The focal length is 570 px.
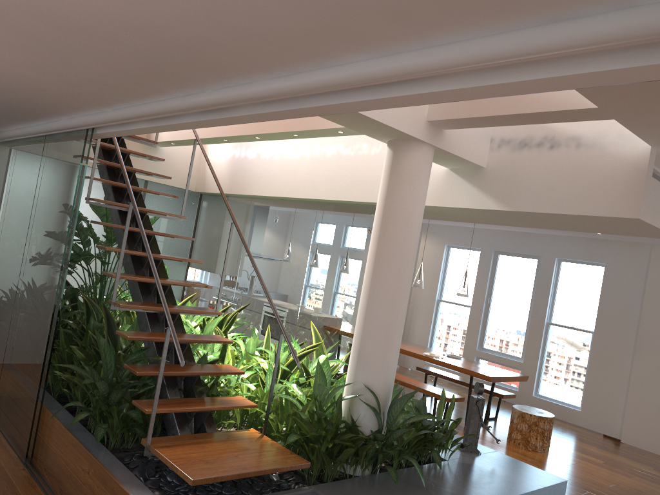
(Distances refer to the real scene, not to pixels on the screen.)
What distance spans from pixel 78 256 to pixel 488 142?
3991 mm

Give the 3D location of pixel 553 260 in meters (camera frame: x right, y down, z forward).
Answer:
(3.41, 0.19, 8.71)

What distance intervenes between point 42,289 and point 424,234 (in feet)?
24.8

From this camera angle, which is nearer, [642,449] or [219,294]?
[219,294]

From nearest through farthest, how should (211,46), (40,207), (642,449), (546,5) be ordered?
(546,5), (211,46), (40,207), (642,449)

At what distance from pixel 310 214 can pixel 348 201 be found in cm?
68

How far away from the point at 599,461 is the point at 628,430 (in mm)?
1412

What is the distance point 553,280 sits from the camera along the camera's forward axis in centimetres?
871

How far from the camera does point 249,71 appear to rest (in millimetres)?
2157

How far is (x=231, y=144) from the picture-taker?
6918mm

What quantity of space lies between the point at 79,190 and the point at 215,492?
218 centimetres

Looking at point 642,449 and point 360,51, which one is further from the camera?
point 642,449

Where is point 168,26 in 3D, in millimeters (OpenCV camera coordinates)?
(-516, -707, 1826)

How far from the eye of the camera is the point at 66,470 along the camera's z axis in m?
3.45

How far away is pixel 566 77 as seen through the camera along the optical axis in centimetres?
147

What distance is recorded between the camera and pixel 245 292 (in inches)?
256

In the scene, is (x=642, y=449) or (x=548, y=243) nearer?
(x=642, y=449)

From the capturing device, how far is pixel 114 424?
11.2 feet

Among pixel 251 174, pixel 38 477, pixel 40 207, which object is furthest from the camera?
pixel 251 174

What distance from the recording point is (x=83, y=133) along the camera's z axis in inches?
153

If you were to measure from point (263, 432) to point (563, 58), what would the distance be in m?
2.92

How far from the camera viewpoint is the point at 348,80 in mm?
1848

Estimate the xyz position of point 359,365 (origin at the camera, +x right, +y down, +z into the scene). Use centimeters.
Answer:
(19, 78, 378)
